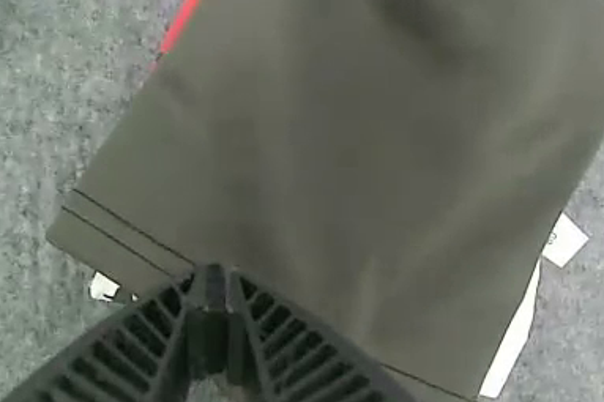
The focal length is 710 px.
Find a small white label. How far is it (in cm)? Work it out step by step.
Pixel: (565, 241)
Edges: (547, 258), (576, 226)
Span in pixels = sqrt((576 - 547)^2 + (258 - 226)^2) = 43 px
Physical span: about 1.5 cm
Depth = focal length * physical span / span in pixels = 710 * 1.5 / 43 = 24.8 cm
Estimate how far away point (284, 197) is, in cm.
23.2
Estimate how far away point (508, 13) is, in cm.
23.2
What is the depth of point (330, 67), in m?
0.236
